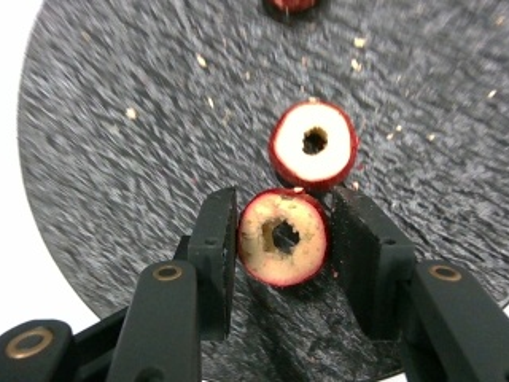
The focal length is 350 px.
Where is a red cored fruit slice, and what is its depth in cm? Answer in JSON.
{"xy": [314, 139], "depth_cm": 12.3}
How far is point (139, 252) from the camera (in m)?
0.14
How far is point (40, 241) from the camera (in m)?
0.16
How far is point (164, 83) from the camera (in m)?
0.14
